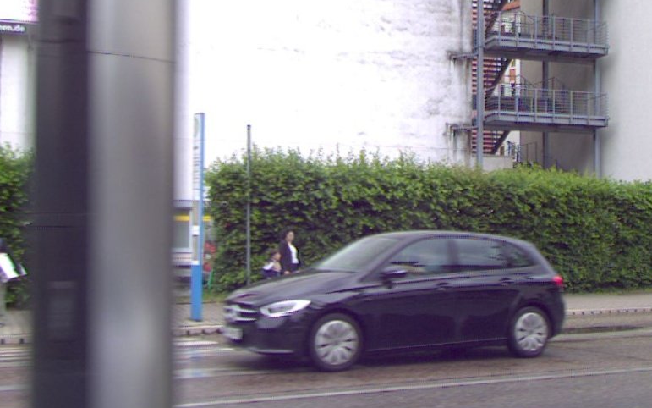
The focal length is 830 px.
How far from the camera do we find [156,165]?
2.39 metres

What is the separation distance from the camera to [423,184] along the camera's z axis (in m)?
18.3

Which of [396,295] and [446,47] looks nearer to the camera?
[396,295]

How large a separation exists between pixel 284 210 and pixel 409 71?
60.6ft

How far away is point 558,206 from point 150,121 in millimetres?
19052

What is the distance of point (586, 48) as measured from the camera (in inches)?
1390

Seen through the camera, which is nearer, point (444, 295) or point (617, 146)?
point (444, 295)

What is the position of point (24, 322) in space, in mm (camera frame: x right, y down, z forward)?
(-4599, 1747, 12932)

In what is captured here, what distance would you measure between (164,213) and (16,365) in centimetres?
1426

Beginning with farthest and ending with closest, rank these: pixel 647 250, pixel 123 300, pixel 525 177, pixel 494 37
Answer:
pixel 494 37
pixel 647 250
pixel 525 177
pixel 123 300

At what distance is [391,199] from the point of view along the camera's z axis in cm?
1814

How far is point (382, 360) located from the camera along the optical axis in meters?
9.39

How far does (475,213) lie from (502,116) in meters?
16.6

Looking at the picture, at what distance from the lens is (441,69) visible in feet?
113

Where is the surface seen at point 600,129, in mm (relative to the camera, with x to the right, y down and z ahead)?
(11801, -3077, 35237)

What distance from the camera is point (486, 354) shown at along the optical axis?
1008 centimetres

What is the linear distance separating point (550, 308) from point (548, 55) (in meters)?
32.0

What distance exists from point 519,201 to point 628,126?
16.3 m

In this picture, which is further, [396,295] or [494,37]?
[494,37]

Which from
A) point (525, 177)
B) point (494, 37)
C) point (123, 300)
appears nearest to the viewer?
point (123, 300)

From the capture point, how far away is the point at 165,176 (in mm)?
2442

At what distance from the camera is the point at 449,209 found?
61.5ft

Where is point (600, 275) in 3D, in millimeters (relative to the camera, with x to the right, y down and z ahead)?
(7174, 1797, 21381)
